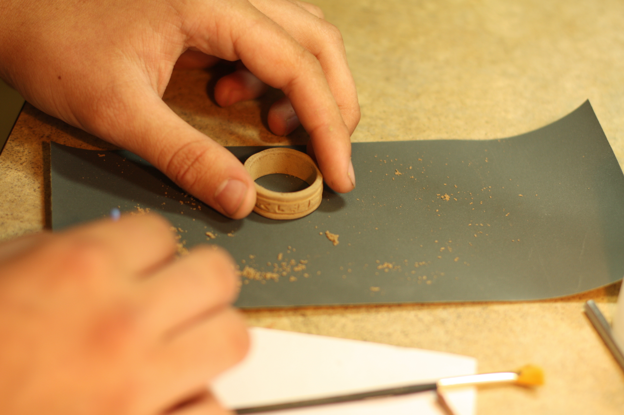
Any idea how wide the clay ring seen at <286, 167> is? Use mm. ~26 mm
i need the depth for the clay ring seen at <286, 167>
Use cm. ~24.2 cm
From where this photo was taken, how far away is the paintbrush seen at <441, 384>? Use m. ~0.179 m
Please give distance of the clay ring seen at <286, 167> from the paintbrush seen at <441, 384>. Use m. ~0.099 m
